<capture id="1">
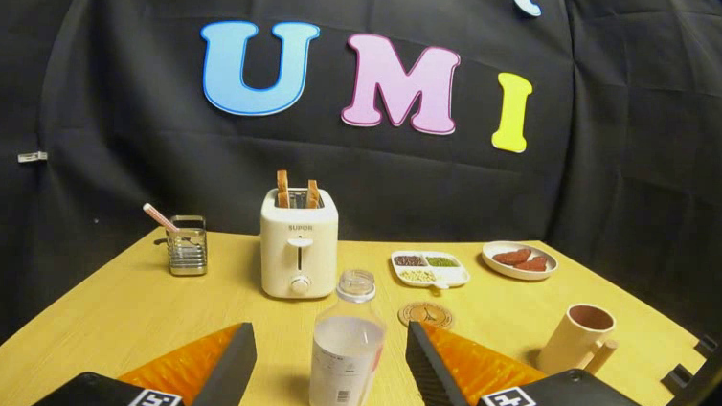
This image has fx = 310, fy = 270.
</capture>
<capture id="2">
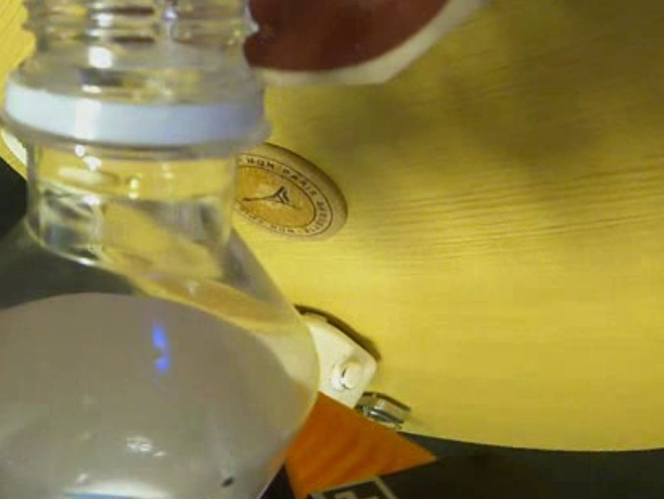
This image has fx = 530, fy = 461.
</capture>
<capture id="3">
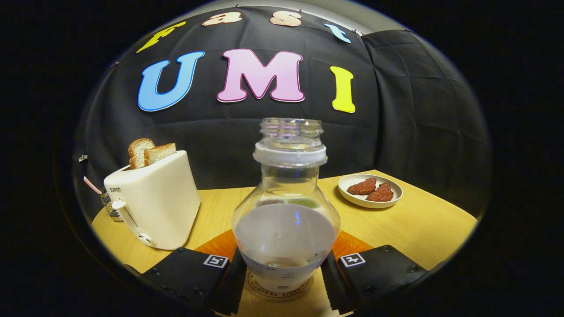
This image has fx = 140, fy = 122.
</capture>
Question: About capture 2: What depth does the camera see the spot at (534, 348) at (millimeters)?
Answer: 424 mm

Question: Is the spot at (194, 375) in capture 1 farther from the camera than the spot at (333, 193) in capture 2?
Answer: No

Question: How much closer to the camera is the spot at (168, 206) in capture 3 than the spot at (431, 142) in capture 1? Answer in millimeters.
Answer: 739 mm

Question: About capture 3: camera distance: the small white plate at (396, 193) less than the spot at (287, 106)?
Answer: Yes

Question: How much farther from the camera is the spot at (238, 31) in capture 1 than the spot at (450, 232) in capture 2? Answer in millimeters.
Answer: 329 mm

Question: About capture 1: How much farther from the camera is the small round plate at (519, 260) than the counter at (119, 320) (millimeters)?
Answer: 367 mm

